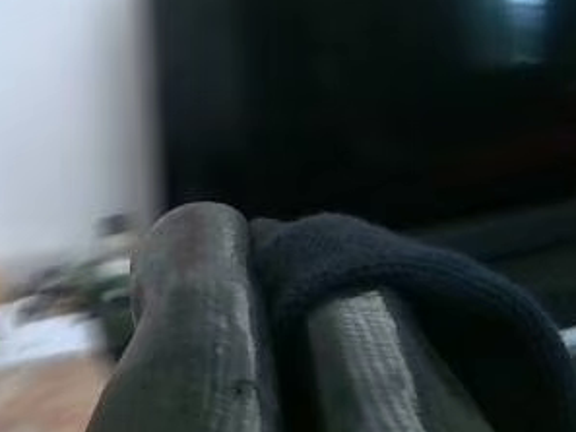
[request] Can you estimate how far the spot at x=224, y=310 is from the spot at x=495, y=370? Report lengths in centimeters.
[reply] About 2.8 cm
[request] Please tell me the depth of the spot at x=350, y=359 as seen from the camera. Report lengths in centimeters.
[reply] About 6.9 cm
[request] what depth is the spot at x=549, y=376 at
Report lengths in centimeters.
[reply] About 8.0 cm
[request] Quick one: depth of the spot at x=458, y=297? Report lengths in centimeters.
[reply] About 7.9 cm
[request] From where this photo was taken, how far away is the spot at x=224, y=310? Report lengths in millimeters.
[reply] About 70 mm
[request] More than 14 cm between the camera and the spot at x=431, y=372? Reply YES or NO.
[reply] NO
